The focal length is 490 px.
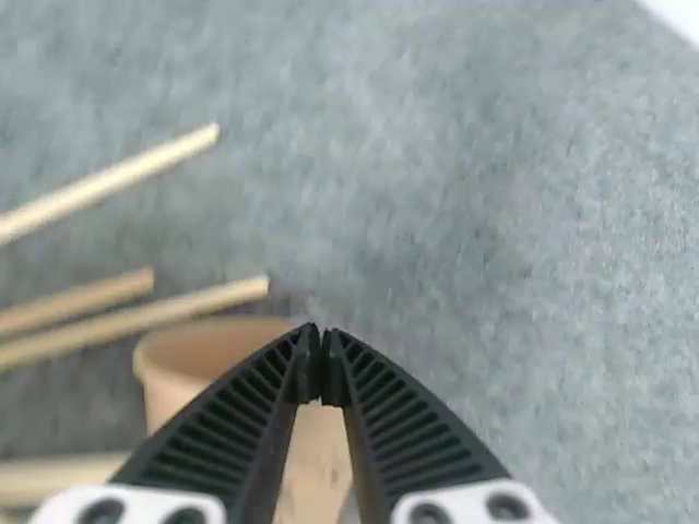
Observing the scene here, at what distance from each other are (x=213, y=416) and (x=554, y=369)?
17.8 cm

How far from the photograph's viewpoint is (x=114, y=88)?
0.546ft

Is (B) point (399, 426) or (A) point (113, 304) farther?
(A) point (113, 304)

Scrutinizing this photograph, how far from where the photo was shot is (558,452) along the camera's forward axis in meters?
0.232

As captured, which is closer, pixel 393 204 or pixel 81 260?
pixel 81 260

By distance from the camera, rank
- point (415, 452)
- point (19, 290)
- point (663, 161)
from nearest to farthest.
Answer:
point (415, 452)
point (19, 290)
point (663, 161)

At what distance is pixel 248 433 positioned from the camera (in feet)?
0.310

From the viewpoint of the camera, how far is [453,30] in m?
0.205

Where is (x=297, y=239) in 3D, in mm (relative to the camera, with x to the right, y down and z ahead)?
(-24, -9, 187)

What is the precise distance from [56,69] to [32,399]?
0.356 feet

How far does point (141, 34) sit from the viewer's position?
0.168 meters

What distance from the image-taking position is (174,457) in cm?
8.4

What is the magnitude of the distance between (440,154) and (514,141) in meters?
0.037

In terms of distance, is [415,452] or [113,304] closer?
[415,452]

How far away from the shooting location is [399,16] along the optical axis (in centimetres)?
19.7

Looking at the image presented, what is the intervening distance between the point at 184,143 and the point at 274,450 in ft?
0.386

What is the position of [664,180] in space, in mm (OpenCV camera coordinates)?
(149, -41, 243)

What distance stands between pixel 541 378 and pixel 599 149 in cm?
11.0

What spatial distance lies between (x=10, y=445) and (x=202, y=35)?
15.3 cm

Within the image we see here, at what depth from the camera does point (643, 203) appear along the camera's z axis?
9.45 inches

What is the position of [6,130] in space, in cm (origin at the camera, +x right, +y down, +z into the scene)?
(-11.3, -4.2, 15.7)

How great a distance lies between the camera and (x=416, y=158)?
7.94 inches

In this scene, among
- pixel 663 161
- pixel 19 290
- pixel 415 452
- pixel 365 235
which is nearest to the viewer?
pixel 415 452
